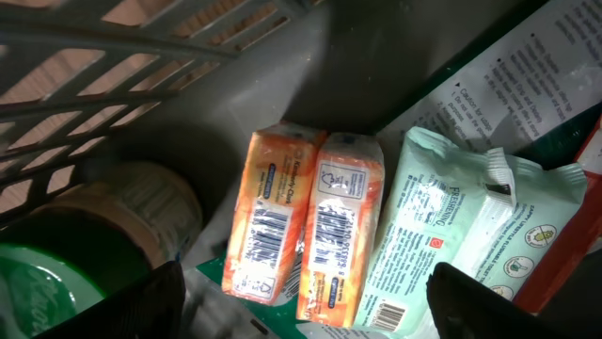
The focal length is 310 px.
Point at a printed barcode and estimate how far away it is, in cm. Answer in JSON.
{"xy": [389, 314], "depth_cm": 16.7}
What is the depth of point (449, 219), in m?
0.137
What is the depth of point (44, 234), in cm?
10.9
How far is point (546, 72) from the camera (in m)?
0.132
